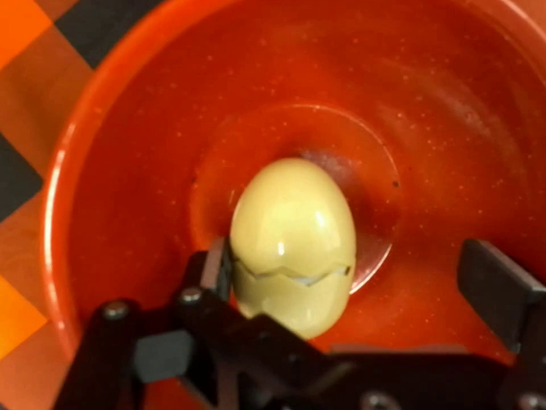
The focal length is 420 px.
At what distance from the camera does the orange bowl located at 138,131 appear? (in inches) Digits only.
5.1

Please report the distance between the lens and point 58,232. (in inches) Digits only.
4.5

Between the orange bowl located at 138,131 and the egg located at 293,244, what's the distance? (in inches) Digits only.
2.4

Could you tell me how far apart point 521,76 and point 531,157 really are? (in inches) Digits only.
1.2

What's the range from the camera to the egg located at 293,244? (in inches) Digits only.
5.5

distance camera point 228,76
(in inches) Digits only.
5.5

